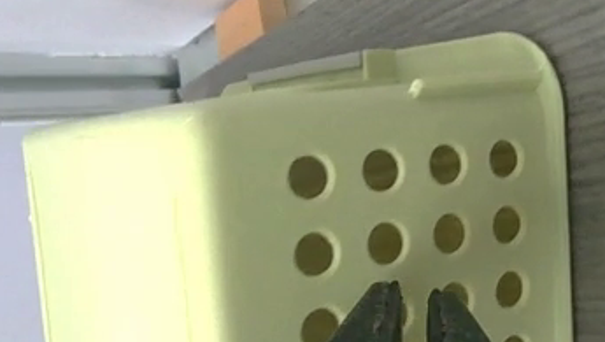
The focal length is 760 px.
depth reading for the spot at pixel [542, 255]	16 centimeters.
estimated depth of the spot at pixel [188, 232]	15 centimeters.
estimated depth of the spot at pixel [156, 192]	16 centimeters.
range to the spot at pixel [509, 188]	16 centimeters.
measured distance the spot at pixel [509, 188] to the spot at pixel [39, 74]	32 centimeters.
